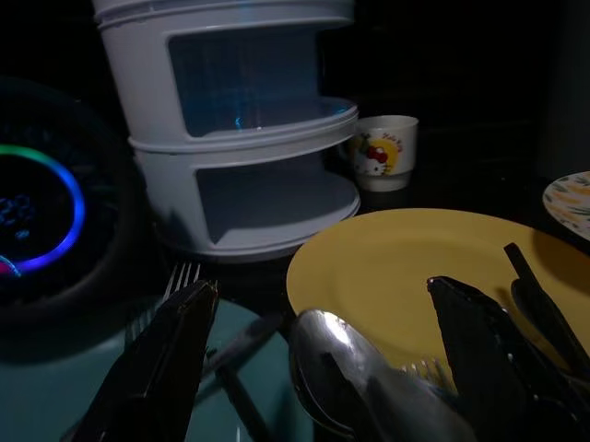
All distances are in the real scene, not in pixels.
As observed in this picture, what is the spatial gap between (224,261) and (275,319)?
12.1cm

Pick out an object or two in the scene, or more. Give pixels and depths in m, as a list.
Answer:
- spoon bowl (327, 359): 0.197 m

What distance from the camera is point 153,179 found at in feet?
1.11

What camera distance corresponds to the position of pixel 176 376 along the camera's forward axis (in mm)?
76

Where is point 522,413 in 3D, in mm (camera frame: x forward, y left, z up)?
(68, -41, -36)

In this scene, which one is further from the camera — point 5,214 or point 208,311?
point 5,214

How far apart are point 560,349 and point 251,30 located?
290 millimetres

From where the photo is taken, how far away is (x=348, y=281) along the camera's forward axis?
307 millimetres

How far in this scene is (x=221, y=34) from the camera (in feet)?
0.95

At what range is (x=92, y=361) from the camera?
0.24m

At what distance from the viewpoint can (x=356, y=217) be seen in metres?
0.38

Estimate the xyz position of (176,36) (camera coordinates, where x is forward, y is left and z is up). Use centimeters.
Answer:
(27.7, 9.1, 13.6)

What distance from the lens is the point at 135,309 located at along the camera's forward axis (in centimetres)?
27.9

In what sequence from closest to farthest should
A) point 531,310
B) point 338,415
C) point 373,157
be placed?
1. point 338,415
2. point 531,310
3. point 373,157

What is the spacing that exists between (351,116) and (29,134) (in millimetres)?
261

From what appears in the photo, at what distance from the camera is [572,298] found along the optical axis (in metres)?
0.25

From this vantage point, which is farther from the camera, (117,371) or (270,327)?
(270,327)

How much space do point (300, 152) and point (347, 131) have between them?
0.07 meters
